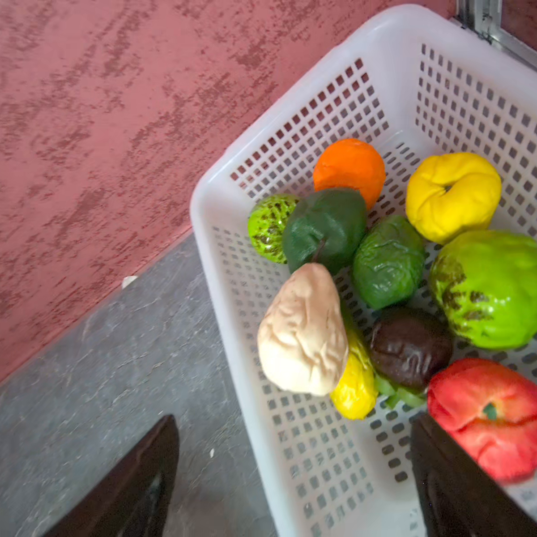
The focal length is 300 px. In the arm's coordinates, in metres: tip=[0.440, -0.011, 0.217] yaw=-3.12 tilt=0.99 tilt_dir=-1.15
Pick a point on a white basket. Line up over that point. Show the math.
White basket: pixel (413, 88)
Spot straight below the gripper: (409, 412)
Gap right in the image ≈ 0.057 m
Gap up in the image ≈ 0.261 m
Image right, in the arm's axes = (cos(yaw), sin(yaw)) = (cos(-3.12), sin(-3.12)) = (-1.000, -0.022)
Image up, in the arm's axes = (-sin(yaw), cos(yaw)) = (0.022, -1.000)
Move = gap right × image right + gap up × image up = 0.057 × (-1.000, -0.022) + 0.261 × (0.022, -1.000) = (-0.051, -0.262) m
Goal = tip + move = (0.440, -0.011) + (-0.051, -0.262) = (0.389, -0.273) m
Length of the move = √((-0.051)² + (-0.262)²) = 0.267 m
Lined up to begin with (within 0.02 m)? 0.267 ≥ 0.02, so no
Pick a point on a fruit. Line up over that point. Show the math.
Fruit: pixel (493, 287)
Spot straight below the gripper: (409, 412)
Gap right in the image ≈ 0.073 m
Gap up in the image ≈ 0.065 m
Image right, in the arm's axes = (cos(yaw), sin(yaw)) = (cos(-3.12), sin(-3.12)) = (-1.000, -0.022)
Image up, in the arm's axes = (-sin(yaw), cos(yaw)) = (0.022, -1.000)
Move = gap right × image right + gap up × image up = 0.073 × (-1.000, -0.022) + 0.065 × (0.022, -1.000) = (-0.072, -0.067) m
Goal = tip + move = (0.440, -0.011) + (-0.072, -0.067) = (0.368, -0.078) m
Length of the move = √((-0.072)² + (-0.067)²) = 0.098 m
Lined up to begin with (within 0.02 m)? 0.098 ≥ 0.02, so no
